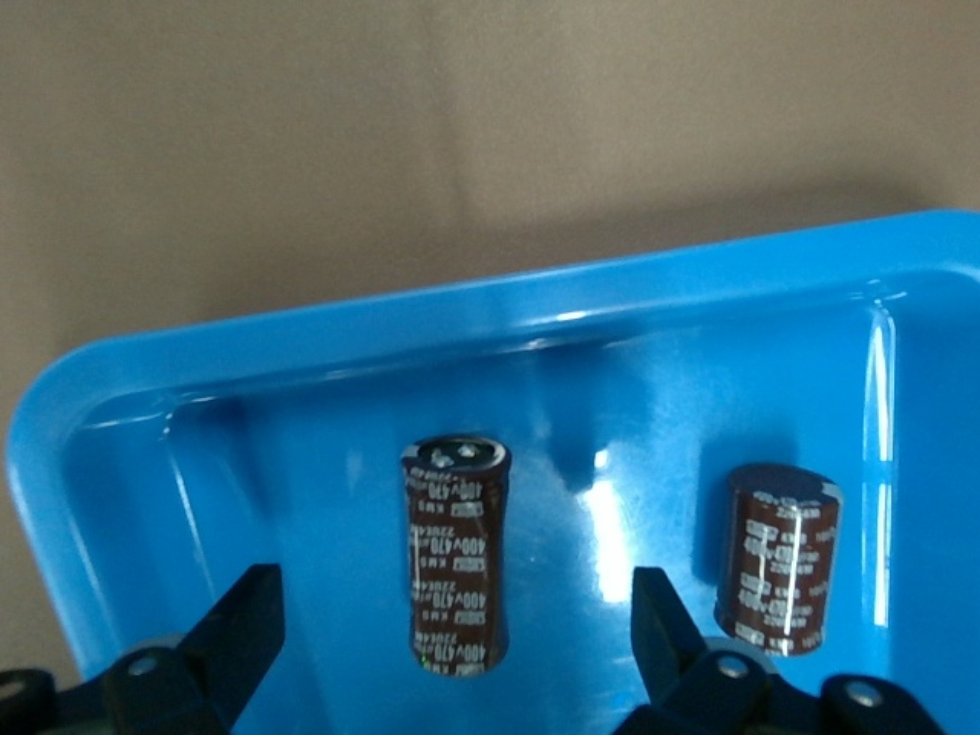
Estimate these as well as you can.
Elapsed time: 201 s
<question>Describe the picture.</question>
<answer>Two brown cylindrical capacitors with pale printing lie in a shiny blue tray on a tan surface, with a gripper's black fingers reaching in from the bottom edge.</answer>
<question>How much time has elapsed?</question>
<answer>201 seconds have elapsed.</answer>
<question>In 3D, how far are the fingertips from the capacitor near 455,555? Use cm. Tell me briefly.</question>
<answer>Around 2.1 cm to the capacitor near 455,555.</answer>
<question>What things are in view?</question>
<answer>A blue tray, two brown capacitors, black gripper fingers and a tan surface are in view.</answer>
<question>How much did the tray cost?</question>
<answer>I can't tell the tray's price from a photo.</answer>
